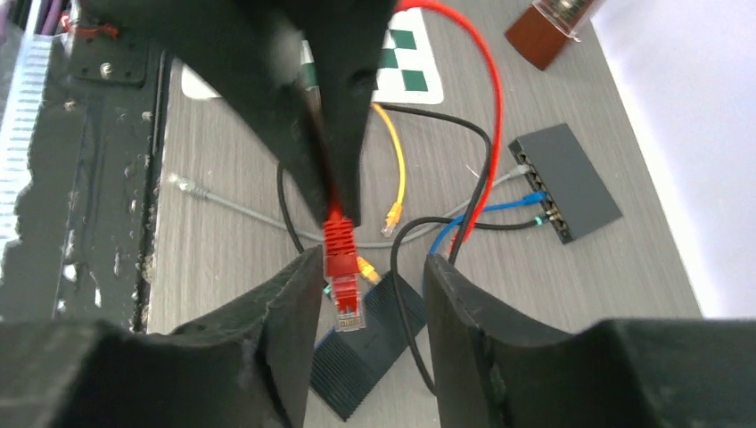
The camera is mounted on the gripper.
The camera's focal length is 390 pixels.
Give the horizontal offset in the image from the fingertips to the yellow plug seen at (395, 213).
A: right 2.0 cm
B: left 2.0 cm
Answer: A
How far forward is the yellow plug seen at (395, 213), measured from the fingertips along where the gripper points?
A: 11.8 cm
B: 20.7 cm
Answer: B
